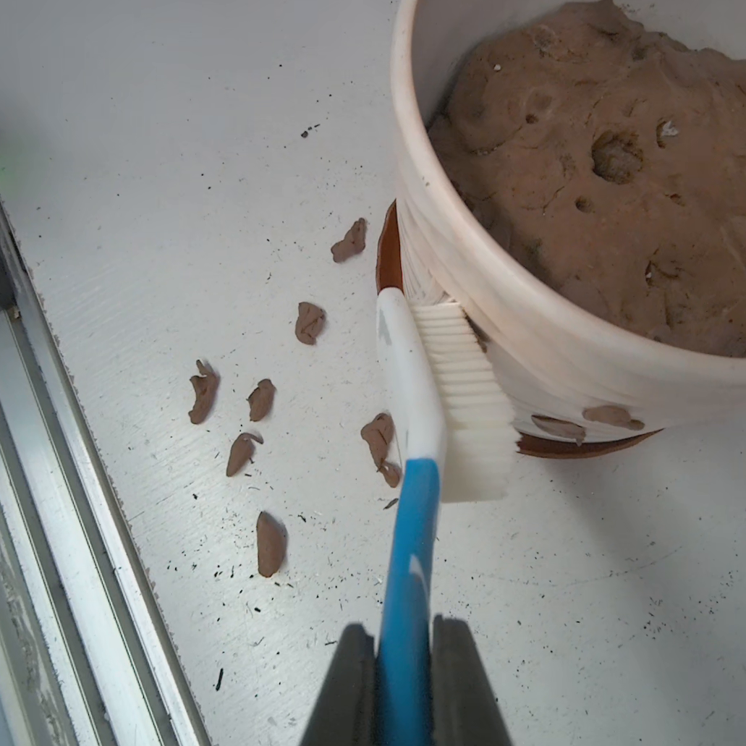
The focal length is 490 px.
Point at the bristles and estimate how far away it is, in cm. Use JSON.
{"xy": [466, 396], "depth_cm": 12.4}
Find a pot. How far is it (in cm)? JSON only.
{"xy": [586, 365], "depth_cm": 13.0}
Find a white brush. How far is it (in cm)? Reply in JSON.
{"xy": [414, 388], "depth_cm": 12.1}
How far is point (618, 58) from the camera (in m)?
0.198
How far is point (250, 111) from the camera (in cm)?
35.3
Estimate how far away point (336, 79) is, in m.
0.358
